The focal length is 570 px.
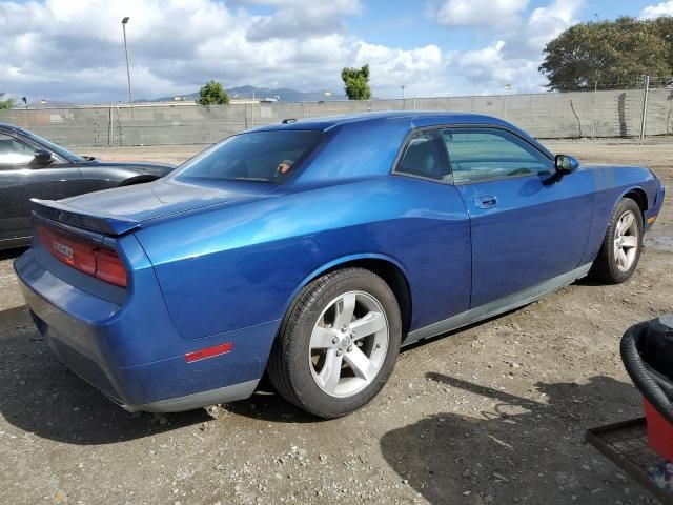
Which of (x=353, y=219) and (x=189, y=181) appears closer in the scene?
(x=353, y=219)

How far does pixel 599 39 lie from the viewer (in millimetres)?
48594

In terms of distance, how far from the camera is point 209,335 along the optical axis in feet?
7.63

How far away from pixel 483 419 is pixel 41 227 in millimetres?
2452

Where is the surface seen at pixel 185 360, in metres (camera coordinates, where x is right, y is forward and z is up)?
(-0.61, 2.30, -0.44)

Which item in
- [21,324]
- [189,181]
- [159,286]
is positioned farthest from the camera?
[21,324]

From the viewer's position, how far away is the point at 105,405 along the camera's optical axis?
118 inches

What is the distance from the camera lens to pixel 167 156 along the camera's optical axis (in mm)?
20875

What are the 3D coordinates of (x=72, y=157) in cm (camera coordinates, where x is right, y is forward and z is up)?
(-289, 619, 104)

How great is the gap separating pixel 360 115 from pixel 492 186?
0.91 meters

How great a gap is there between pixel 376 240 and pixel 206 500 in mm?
1362

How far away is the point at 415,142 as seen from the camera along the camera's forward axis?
320 centimetres

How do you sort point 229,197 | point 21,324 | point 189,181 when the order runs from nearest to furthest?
point 229,197, point 189,181, point 21,324

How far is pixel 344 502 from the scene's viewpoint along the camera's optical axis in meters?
2.24

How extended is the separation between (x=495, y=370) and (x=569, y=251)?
1209mm

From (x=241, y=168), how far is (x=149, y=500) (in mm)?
1762

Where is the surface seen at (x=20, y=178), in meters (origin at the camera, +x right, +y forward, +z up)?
(-3.18, 5.71, 0.75)

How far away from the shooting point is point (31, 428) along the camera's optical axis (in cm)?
278

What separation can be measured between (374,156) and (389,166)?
0.32 feet

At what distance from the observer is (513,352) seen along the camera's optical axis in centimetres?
351

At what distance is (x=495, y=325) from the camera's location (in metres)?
3.95

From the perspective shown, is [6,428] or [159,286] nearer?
[159,286]

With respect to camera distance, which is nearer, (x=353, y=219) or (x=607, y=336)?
(x=353, y=219)
